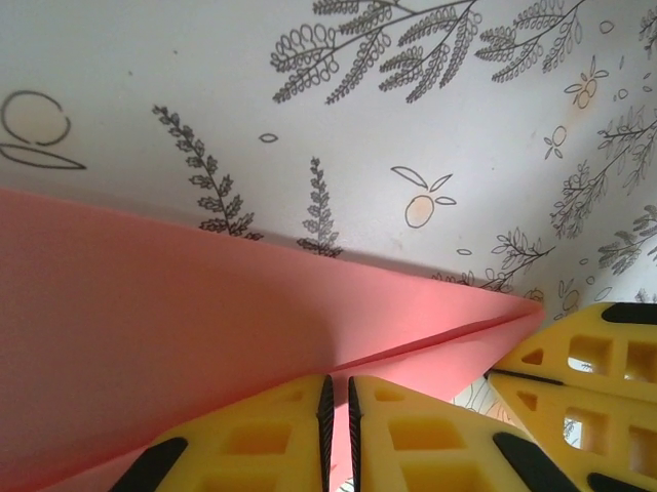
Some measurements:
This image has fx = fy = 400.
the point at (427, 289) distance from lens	10.1cm
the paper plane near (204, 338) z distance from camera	7.5cm
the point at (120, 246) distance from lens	6.3cm
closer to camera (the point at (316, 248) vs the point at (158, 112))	The point at (158, 112)
